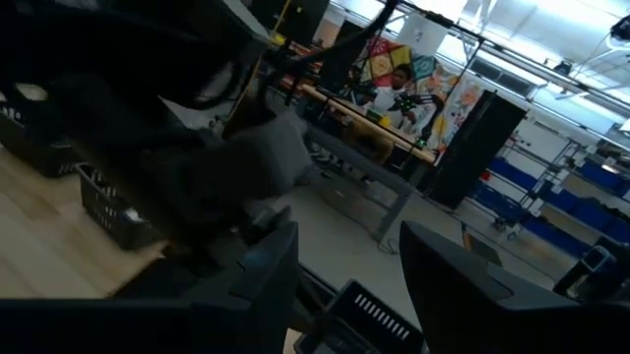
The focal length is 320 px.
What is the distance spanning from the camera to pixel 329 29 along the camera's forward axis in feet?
14.692

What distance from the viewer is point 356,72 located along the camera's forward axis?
354.3cm

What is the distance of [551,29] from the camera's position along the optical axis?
3.922 m

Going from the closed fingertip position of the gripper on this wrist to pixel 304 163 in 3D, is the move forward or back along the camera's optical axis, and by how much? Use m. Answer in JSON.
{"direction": "forward", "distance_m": 0.073}

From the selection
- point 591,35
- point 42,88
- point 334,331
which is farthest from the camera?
point 591,35

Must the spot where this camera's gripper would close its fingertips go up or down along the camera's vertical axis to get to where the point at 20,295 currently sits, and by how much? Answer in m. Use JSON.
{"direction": "down", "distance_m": 0.077}

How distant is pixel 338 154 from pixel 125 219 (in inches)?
95.22

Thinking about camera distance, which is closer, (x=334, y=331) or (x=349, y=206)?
(x=334, y=331)

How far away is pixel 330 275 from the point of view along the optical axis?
76.38 inches

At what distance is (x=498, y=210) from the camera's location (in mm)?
5093

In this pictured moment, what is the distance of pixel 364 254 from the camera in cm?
240.1

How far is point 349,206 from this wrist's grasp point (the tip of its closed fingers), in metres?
2.986

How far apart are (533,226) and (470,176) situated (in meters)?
1.530

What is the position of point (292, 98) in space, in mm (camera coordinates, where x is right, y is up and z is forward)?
(-244, 756, 3045)

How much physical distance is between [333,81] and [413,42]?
56.36 inches

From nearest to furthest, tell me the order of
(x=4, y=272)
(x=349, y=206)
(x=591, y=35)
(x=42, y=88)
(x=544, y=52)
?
1. (x=42, y=88)
2. (x=4, y=272)
3. (x=349, y=206)
4. (x=591, y=35)
5. (x=544, y=52)

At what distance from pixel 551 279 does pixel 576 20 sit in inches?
123.40

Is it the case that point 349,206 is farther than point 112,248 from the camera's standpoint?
Yes

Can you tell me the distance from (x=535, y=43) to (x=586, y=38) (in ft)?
1.742

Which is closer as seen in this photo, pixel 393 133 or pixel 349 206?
pixel 393 133

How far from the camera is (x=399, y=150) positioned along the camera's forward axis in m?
2.756

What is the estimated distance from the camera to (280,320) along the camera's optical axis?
0.079 m

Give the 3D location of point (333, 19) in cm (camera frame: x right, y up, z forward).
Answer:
(20.6, 222.3, 444.5)

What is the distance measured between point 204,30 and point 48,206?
32.5 cm

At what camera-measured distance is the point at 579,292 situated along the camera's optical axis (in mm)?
3124

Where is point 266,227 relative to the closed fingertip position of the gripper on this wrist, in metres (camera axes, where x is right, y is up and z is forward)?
(-0.044, -0.013, 0.094)

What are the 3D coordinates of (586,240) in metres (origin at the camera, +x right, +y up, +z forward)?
(3.941, -0.918, 4.653)
